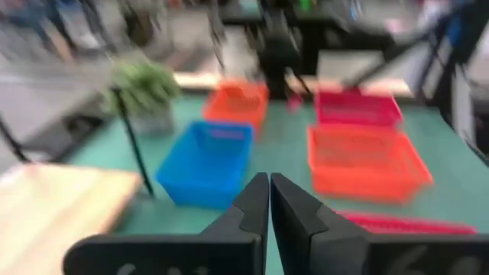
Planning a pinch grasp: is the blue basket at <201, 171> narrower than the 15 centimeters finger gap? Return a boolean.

True

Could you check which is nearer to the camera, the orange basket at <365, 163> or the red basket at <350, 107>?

orange basket

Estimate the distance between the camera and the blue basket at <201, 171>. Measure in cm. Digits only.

41.4

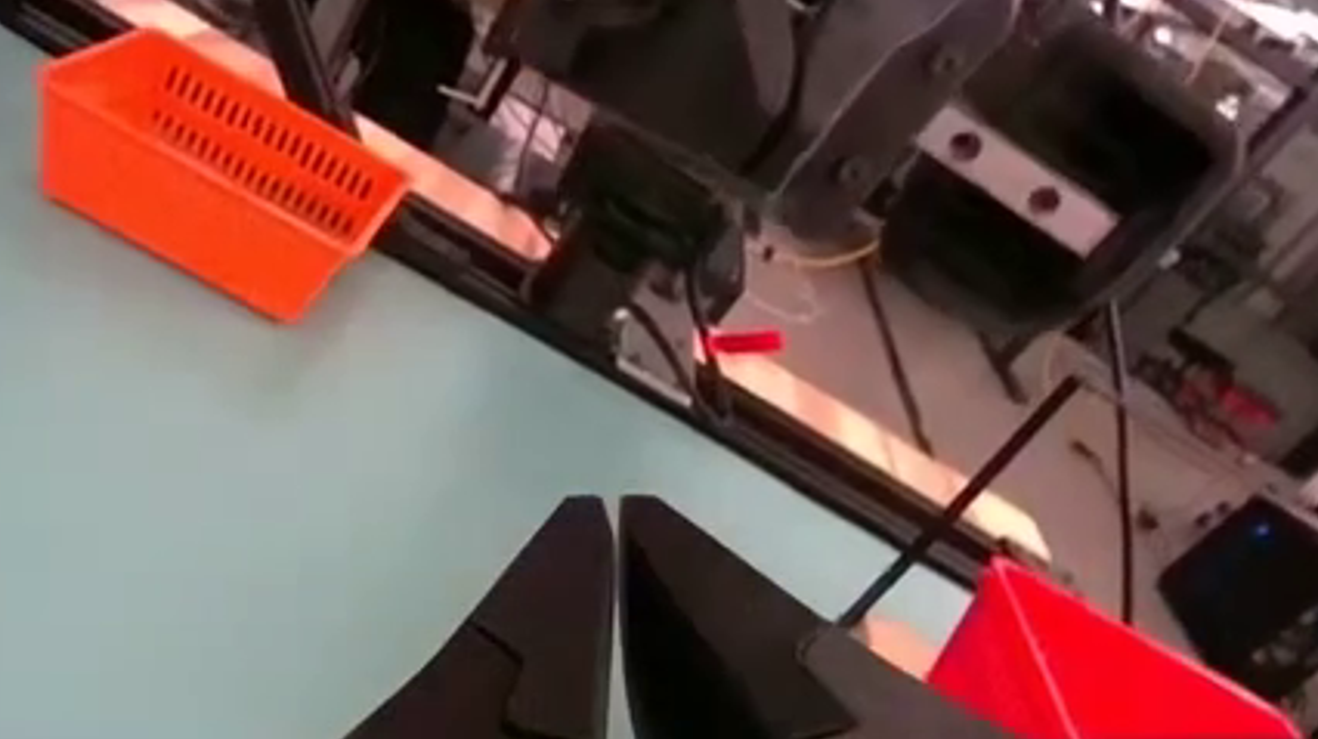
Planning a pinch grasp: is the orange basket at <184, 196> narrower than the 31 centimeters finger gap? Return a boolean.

True

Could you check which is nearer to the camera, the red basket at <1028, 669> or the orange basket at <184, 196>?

red basket

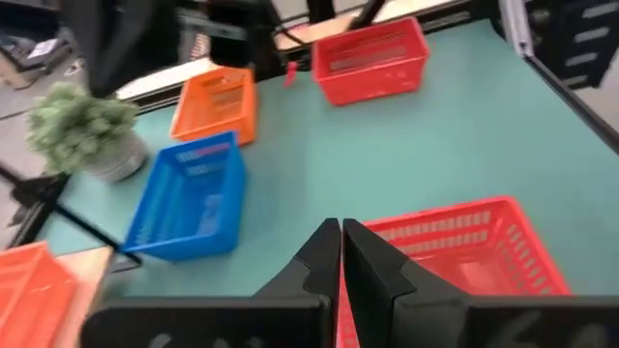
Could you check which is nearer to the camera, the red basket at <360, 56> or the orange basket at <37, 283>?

orange basket

